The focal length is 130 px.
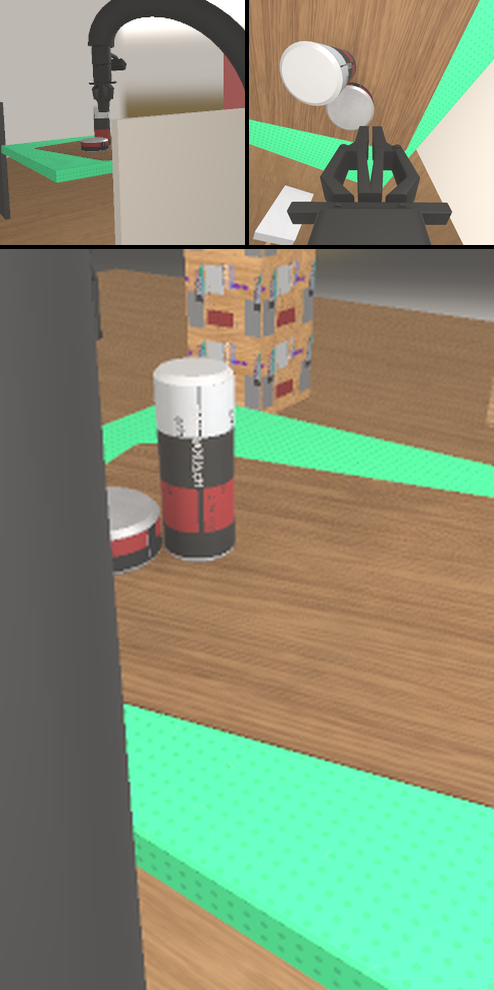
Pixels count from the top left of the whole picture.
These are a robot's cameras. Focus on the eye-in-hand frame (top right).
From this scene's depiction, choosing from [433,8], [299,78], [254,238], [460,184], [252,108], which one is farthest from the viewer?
[254,238]

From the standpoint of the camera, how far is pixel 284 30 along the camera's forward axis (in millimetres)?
207

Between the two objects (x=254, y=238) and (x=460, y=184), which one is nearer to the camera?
(x=460, y=184)

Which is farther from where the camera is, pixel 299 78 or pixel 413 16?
pixel 413 16

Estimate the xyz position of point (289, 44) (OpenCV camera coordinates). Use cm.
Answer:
(-13.3, -12.6, 21.5)

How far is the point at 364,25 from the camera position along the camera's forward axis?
0.205 m

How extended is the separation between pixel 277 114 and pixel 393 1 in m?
0.285

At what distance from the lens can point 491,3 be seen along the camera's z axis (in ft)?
0.642

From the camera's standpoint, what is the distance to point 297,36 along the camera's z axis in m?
0.210

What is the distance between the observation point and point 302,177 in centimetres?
148.9

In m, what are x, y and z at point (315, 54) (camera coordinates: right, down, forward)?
(-0.044, -0.053, 0.103)

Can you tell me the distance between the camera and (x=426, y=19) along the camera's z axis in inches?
7.96

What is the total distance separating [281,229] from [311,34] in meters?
1.687

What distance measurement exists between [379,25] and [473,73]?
18.6 cm

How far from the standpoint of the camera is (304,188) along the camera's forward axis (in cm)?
157.2

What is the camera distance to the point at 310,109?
0.266m

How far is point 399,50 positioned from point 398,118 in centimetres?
12.6
